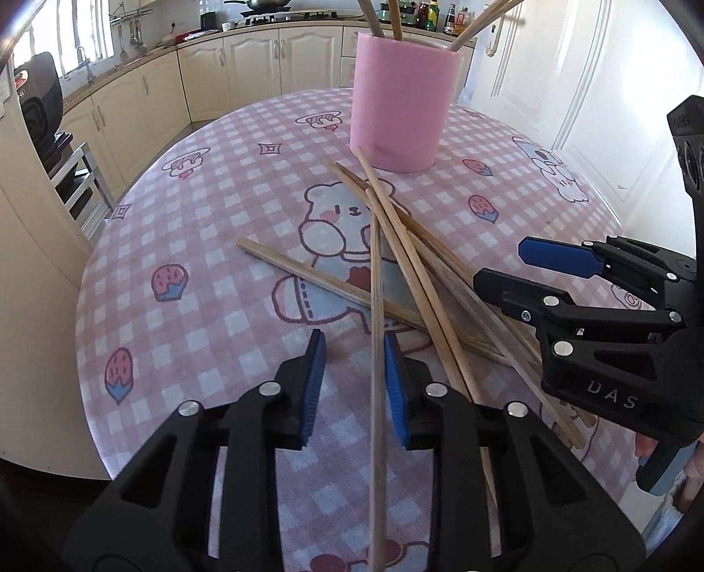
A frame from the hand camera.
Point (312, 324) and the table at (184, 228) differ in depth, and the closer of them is point (312, 324).
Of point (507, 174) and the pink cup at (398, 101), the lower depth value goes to the pink cup at (398, 101).
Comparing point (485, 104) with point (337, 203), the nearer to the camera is point (337, 203).
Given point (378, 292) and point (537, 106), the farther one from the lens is point (537, 106).
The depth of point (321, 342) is 0.115m.
